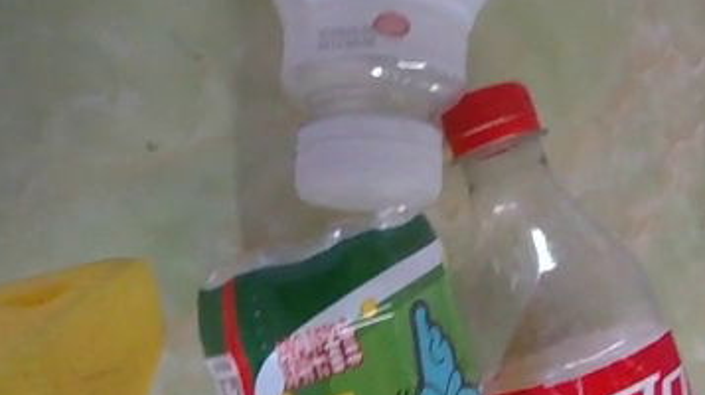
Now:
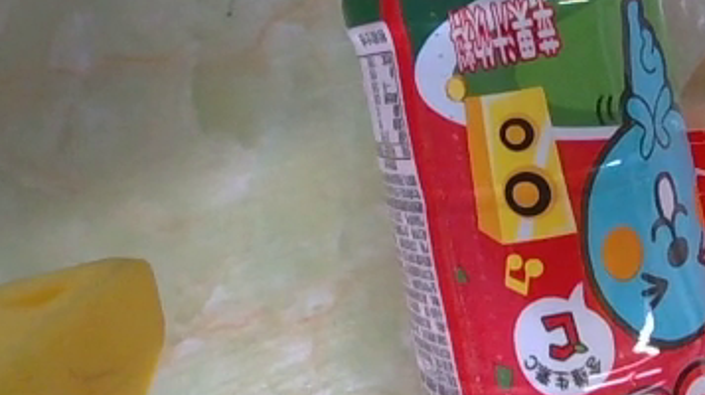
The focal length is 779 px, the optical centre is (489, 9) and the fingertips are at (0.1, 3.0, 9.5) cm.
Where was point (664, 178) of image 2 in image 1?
out of view
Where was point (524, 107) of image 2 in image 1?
out of view
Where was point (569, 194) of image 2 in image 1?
out of view
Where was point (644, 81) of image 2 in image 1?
[434, 372]
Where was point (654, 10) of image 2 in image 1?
[442, 309]
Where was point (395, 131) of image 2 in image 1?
out of view
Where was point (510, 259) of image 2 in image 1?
out of view
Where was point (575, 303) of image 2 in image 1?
out of view
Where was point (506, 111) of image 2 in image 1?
out of view
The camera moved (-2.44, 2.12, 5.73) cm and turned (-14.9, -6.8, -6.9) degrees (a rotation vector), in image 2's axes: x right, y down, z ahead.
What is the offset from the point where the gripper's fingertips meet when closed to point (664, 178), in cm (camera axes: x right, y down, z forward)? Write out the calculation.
In image 1: out of view, so can't triangulate
Estimated depth: about 13.4 cm
Right of the camera = (x - centre x) * depth / focal length = (664 - 489) * 13.4 / 779 = 3.0 cm
Down from the camera = (y - centre y) * depth / focal length = (178 - 9) * 13.4 / 779 = 2.9 cm
From the fingertips = (right, down, depth) - fingertips = (3.0, 2.9, 13.4) - (0.1, 3.0, 9.5) = (2.9, -0.1, 3.9) cm
Between the fingers? no
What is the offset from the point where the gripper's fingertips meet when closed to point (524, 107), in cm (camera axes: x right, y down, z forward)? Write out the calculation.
In image 1: out of view, so can't triangulate
Estimated depth: about 12.7 cm
Right of the camera = (x - centre x) * depth / focal length = (524 - 489) * 12.7 / 779 = 0.6 cm
Down from the camera = (y - centre y) * depth / focal length = (107 - 9) * 12.7 / 779 = 1.6 cm
From the fingertips = (right, down, depth) - fingertips = (0.6, 1.6, 12.7) - (0.1, 3.0, 9.5) = (0.5, -1.4, 3.2) cm
Between the fingers? no
